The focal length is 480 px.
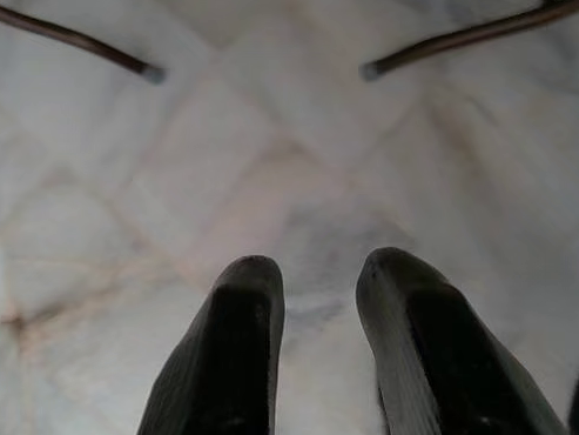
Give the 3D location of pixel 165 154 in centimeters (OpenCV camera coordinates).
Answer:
(-19.4, -9.7, 74.9)

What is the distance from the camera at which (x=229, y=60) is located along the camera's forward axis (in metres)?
0.805

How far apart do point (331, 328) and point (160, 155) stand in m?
0.372

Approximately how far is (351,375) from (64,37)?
643mm

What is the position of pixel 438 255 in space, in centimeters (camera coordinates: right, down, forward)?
(20.5, 5.3, 65.7)

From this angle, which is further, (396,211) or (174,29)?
(174,29)

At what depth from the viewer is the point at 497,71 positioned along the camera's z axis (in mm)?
792

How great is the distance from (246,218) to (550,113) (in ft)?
1.716

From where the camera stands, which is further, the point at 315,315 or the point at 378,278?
the point at 315,315

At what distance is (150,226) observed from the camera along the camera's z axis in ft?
2.338

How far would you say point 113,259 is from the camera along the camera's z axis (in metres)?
0.710

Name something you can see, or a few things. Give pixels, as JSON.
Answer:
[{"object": "floor", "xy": [260, 132]}]

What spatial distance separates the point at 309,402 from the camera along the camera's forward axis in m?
0.631

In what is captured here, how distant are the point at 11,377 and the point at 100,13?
23.99 inches

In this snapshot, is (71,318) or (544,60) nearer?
(71,318)

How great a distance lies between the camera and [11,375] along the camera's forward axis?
695 mm

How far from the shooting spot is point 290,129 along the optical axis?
746 millimetres

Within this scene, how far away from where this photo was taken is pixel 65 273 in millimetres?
717
